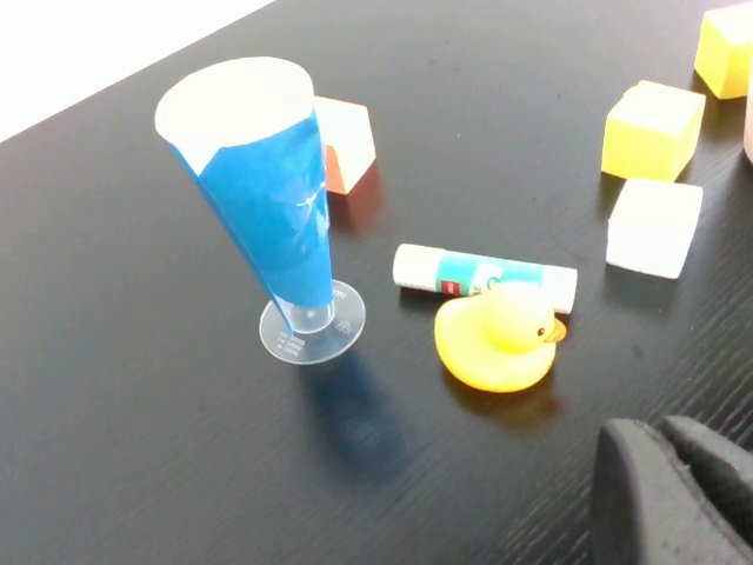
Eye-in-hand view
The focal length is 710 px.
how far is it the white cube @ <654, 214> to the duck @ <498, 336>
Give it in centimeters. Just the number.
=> 9.7
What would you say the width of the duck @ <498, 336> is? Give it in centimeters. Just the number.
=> 5.3
